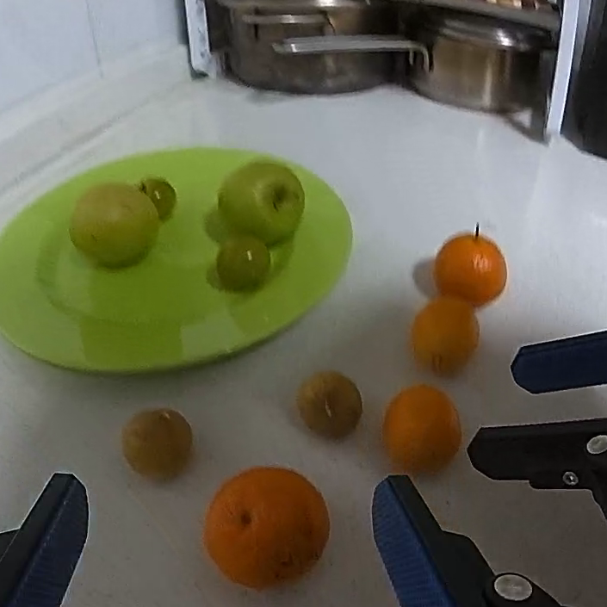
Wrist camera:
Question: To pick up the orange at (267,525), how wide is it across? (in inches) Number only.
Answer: 1.7

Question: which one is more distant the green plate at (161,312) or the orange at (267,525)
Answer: green plate

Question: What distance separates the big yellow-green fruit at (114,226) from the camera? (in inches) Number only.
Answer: 11.1

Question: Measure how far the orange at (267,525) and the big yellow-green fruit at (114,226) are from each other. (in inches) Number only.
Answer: 7.4

